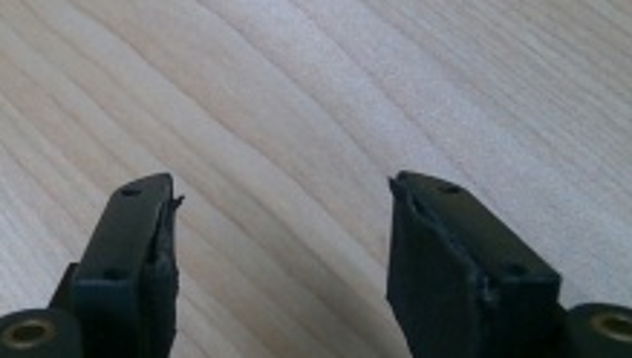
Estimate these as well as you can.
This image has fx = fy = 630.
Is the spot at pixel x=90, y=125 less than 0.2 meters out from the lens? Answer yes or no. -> yes
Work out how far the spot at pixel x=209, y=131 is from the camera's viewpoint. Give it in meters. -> 0.139 meters
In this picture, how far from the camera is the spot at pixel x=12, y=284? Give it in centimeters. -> 12.8 centimeters
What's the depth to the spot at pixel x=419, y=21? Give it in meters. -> 0.147 meters
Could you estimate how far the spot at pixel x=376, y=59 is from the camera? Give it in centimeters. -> 14.5 centimeters
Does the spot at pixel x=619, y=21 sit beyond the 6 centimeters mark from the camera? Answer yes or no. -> yes
